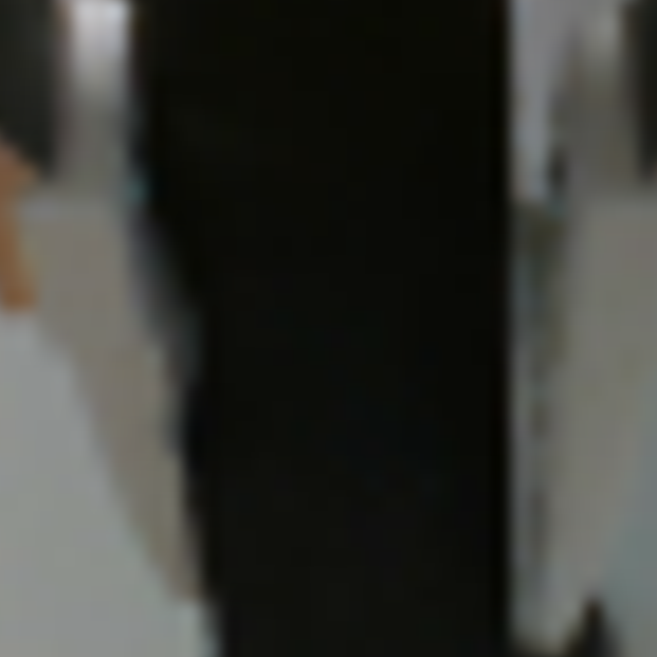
When you look at this photo, can you tell me which of the two, the surface at column 173, row 629 or the surface at column 282, row 647, is positioned farther away from the camera that took it?
surface at column 173, row 629
What's the range from the camera to the surface at column 392, row 392? Answer in cm. Number only.
17.2
As seen in the photo, which lies farther from the camera: the surface at column 45, row 483 or the surface at column 246, row 520?
surface at column 45, row 483
Range to the surface at column 27, row 355? Answer in cm. Number only.
26.5
How far is the surface at column 9, row 501 from me, looking through this camera? Answer in cm. Number only.
27.9
